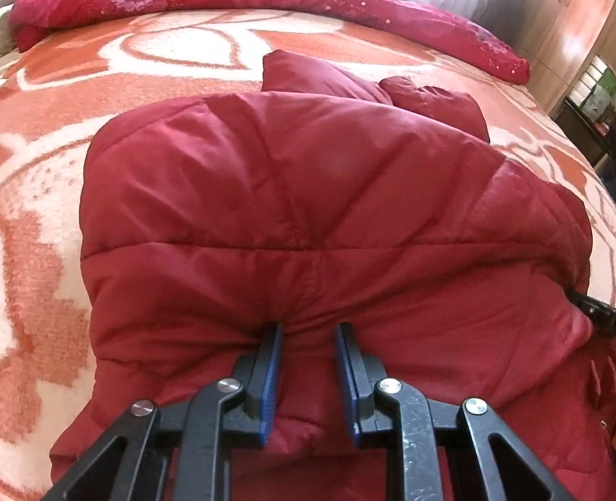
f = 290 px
From this vantage point, how far off is the sleeve at (321, 77)?
A: 7.3cm
B: 12.6cm
C: 21.9cm
D: 37.9cm
Answer:
C
Would the dark red quilted puffer jacket at (302, 195) be more than 5cm from the camera in this shot?
A: Yes
B: No
Answer:
A
Would you say the surface at (201, 59) is behind the surface at (149, 154), depth-wise, from the camera's view?
A: Yes
B: No
Answer:
A
how far is the sleeve at (321, 77) from the dark red quilted puffer jacket at (302, 195) in real life
A: 9.9cm
B: 17.9cm
C: 32.2cm
Answer:
B
closer to camera: the surface at (160, 380) or the surface at (448, 420)?
A: the surface at (160, 380)
B: the surface at (448, 420)
Answer:
B
Please tell me the depth of the surface at (233, 290) as seen from the camera.
A: 14.4cm
B: 9.5cm
Answer:
B
Compute the depth of the surface at (332, 177) in camera coordinates.
A: 19.8cm
B: 14.1cm
C: 10.0cm
Answer:
C
